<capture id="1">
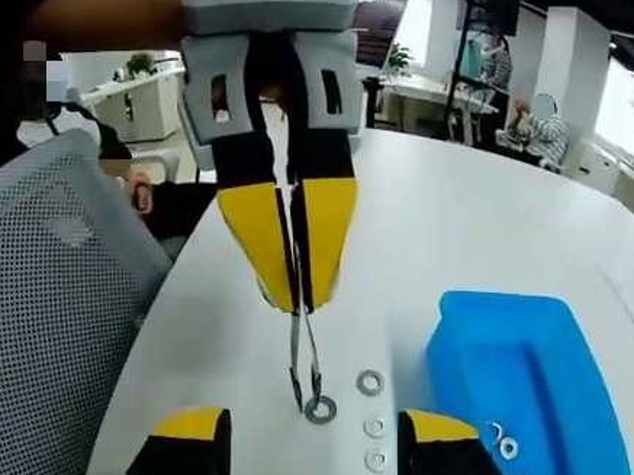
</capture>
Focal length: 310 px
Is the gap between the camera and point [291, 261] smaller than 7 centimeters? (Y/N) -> N
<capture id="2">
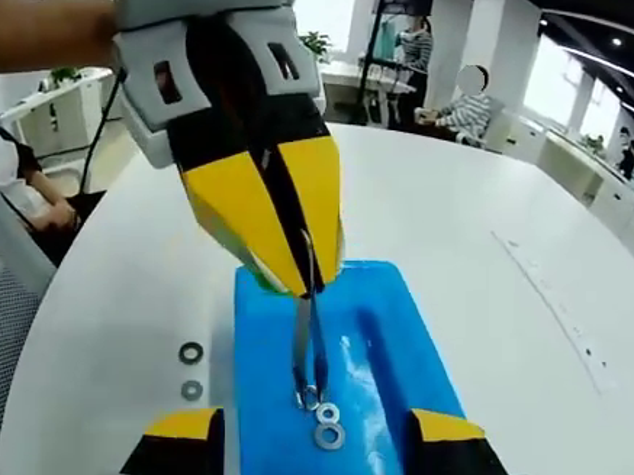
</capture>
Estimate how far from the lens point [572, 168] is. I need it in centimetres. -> 228.5 centimeters
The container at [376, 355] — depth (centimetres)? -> 22.1 centimeters
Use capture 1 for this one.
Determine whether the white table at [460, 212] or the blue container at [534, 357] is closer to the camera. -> The blue container
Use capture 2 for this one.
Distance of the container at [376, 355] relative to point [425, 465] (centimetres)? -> 16.3 centimeters
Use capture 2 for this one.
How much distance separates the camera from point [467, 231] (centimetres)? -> 40.4 centimeters
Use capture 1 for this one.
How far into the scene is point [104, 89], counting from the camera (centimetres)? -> 230.3 centimeters
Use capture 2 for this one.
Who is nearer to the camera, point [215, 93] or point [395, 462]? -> Point [215, 93]
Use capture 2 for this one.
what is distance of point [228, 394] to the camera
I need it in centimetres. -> 18.3 centimeters
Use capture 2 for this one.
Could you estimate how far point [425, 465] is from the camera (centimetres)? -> 6.1 centimeters
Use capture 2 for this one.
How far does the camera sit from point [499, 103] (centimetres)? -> 190.5 centimeters
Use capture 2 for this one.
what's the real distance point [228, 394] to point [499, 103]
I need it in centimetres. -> 254.9 centimeters
